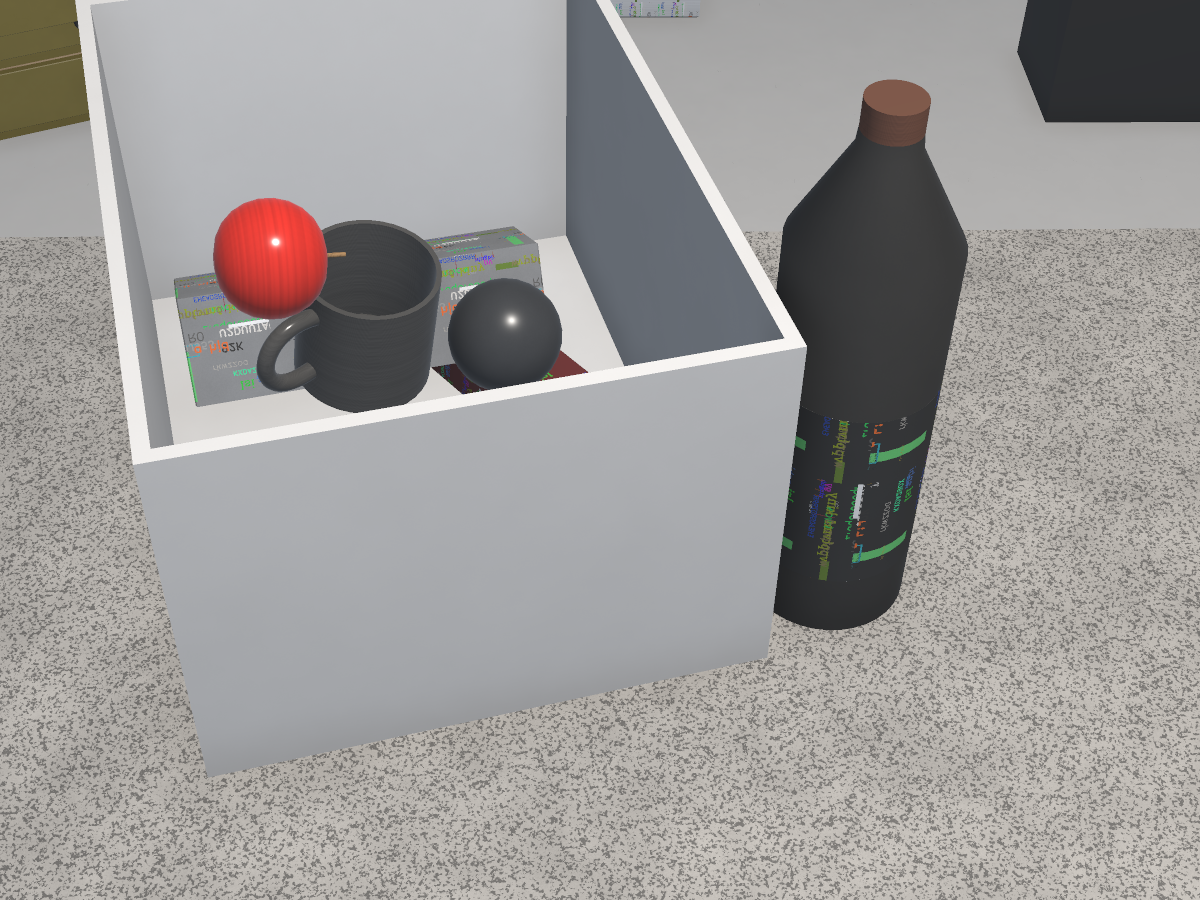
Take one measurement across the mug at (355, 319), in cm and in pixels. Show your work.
True span ≈ 10.8 cm
Endpoints: (331, 406), (384, 222)
Apparent span = √((384 - 331)² + (406 - 222)²) = 191 px
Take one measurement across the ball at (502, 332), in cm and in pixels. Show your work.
True span ≈ 6.6 cm
Endpoints: (448, 342), (560, 322)
Apparent span = √((560 - 448)² + (342 - 322)²) = 114 px
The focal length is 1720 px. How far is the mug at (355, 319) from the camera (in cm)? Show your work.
Depth = focal length · true span / apparent span = 1720 · 10.8 / 191 = 97.3 cm
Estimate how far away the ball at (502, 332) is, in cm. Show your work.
Depth = focal length · true span / apparent span = 1720 · 6.6 / 114 = 99.6 cm
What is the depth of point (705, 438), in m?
0.801
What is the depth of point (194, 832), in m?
0.846
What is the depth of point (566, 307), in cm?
114.1
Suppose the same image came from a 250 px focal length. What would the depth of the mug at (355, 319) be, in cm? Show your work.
Depth = focal length · true span / apparent span = 250 · 10.8 / 191 = 14.1 cm
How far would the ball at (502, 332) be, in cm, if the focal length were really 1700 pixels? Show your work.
Depth = focal length · true span / apparent span = 1700 · 6.6 / 114 = 98.4 cm
